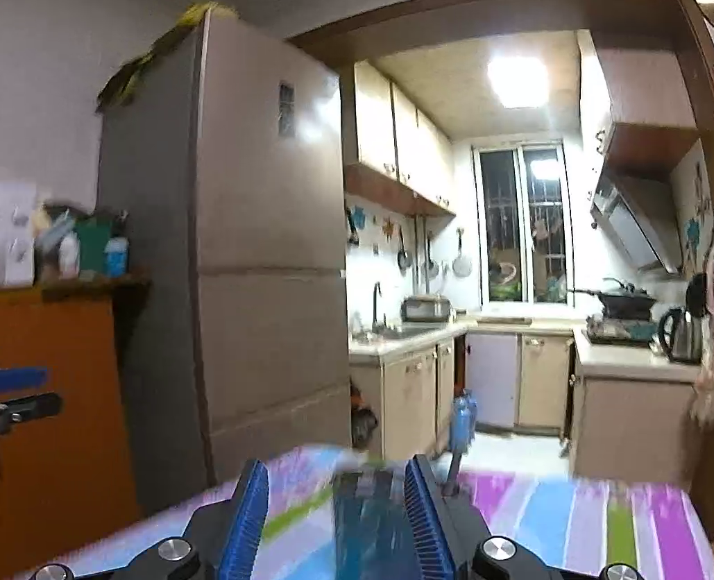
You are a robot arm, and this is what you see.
Prompt: please estimate depth for pixel (x=538, y=279)
Answer in a sentence.
Response: The picture puts pixel (x=538, y=279) at a depth of 10.8 feet.

Prompt: How far from the camera would you say pixel (x=214, y=334) is? Answer in a sentence.
Response: The z-distance from the camera to pixel (x=214, y=334) is 2.9 feet.

Prompt: Which is more close to camera, pixel (x=628, y=209) or pixel (x=81, y=329)? Answer in a sentence.
Response: Weighing pixel (x=628, y=209) against pixel (x=81, y=329) for camera distance, the nearer is pixel (x=81, y=329).

Prompt: Which one's nearer, pixel (x=447, y=44) or pixel (x=473, y=289)? Answer in a sentence.
Response: In the depth comparison of pixel (x=447, y=44) and pixel (x=473, y=289), the closer one is pixel (x=447, y=44).

Prompt: Guess how far pixel (x=648, y=329) is from the lens. Answer in a sentence.
Response: The picture puts pixel (x=648, y=329) at a depth of 5.4 feet.

Prompt: What's the 3D distance pixel (x=538, y=279) to pixel (x=81, y=329)? Answer in a sentence.
Response: The distance separating pixel (x=538, y=279) and pixel (x=81, y=329) is roughly 10.6 feet.

